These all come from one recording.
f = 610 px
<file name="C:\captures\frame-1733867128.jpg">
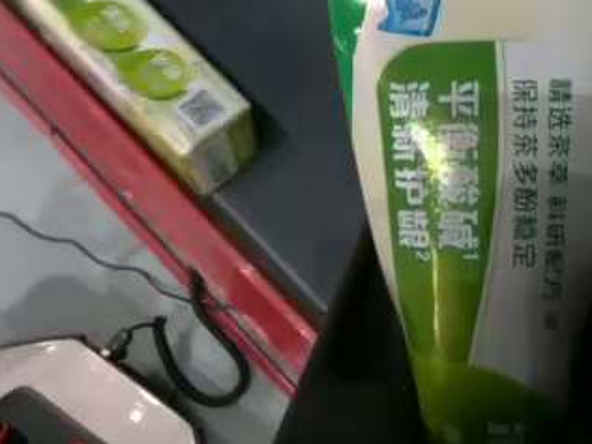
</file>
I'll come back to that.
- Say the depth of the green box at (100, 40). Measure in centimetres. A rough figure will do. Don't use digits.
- Thirty centimetres
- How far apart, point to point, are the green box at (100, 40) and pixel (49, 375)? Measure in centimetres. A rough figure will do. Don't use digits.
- Eighty-three centimetres
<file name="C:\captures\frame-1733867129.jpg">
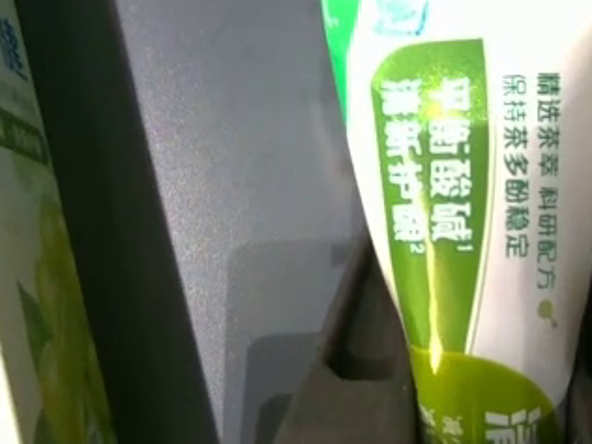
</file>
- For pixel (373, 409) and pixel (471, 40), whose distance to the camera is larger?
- Pixel (373, 409)
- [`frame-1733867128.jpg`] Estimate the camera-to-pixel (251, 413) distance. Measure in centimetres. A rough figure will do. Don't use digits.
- One hundred twenty centimetres
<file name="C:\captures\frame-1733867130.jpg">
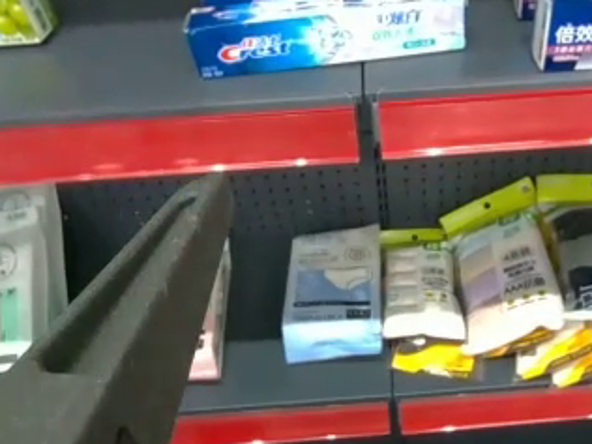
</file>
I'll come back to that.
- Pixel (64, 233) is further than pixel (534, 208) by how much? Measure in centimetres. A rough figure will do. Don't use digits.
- Eighteen centimetres
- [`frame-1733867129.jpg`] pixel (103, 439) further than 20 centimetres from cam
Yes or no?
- No
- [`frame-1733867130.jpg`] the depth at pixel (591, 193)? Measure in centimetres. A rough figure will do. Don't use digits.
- Seventy-six centimetres
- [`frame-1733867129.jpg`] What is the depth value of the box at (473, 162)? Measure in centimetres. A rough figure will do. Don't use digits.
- Six centimetres
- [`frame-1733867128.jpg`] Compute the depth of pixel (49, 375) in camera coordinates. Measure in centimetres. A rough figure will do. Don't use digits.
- One hundred two centimetres
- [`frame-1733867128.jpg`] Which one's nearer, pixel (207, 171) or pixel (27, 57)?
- Pixel (207, 171)
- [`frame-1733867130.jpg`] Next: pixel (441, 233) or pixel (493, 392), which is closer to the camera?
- Pixel (493, 392)
